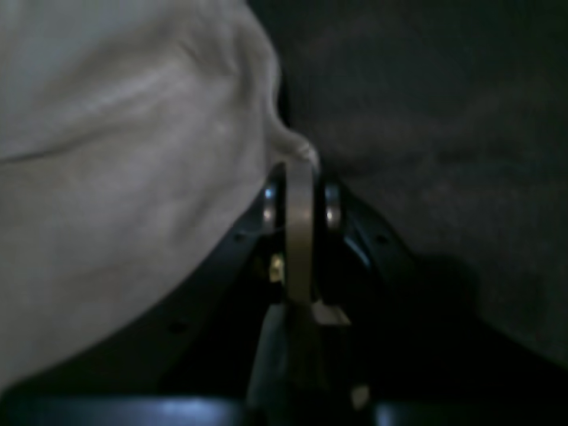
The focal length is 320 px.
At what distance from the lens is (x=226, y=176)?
128mm

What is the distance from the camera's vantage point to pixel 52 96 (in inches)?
6.16

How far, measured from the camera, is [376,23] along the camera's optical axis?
12.6cm

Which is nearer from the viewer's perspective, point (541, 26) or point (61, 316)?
point (541, 26)

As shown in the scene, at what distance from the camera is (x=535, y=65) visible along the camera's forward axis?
0.112m

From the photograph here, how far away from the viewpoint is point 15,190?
16.2 cm

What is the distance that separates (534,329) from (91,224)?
18.6 centimetres

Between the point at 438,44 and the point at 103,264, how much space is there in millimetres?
168

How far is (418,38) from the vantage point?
0.400 feet

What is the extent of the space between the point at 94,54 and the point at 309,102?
10.0 cm

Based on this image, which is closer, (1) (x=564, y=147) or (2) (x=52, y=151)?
(1) (x=564, y=147)

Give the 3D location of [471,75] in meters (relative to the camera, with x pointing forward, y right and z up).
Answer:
(0.117, 0.071, 0.052)

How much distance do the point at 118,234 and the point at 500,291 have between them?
158 mm

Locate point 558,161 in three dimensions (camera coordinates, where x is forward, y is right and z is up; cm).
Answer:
(11.0, 10.0, 1.9)

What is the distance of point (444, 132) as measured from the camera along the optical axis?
0.389ft

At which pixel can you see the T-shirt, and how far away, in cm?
(78,178), 15.5 cm

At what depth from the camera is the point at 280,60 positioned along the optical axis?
0.132m

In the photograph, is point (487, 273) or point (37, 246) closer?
point (487, 273)
